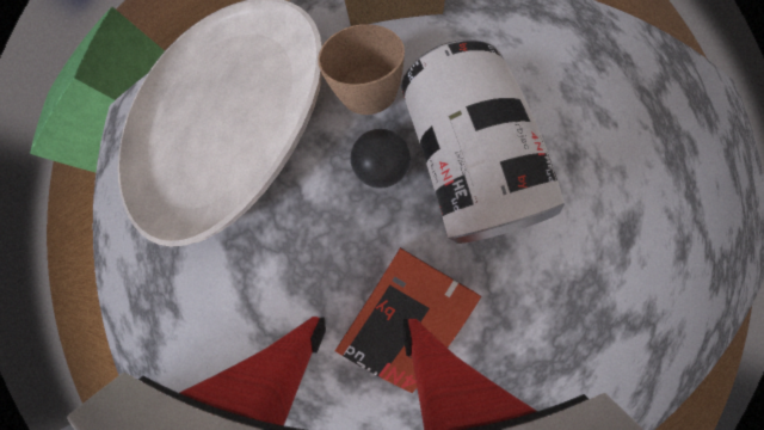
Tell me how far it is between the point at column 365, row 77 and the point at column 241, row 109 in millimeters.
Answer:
117 mm
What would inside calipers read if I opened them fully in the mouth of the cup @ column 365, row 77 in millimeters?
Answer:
55 mm
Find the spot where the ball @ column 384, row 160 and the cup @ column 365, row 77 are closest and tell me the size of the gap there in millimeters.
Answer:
21 mm
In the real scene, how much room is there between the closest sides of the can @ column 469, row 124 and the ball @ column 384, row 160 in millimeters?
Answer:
8 mm
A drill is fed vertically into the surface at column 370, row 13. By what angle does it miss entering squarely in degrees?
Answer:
90 deg
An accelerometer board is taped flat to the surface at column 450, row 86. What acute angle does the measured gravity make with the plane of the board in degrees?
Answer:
61 deg
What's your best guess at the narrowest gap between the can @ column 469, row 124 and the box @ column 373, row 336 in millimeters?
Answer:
22 mm
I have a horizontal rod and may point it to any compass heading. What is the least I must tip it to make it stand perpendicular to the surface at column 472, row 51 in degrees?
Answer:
88 deg
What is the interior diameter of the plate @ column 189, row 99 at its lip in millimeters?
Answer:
263 mm
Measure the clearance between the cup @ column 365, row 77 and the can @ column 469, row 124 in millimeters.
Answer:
5 mm
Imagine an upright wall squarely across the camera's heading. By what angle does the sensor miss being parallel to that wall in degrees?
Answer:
83 deg
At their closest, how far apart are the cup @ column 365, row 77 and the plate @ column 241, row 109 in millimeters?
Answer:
5 mm
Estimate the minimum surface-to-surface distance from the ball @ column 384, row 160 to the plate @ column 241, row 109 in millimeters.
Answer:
38 mm
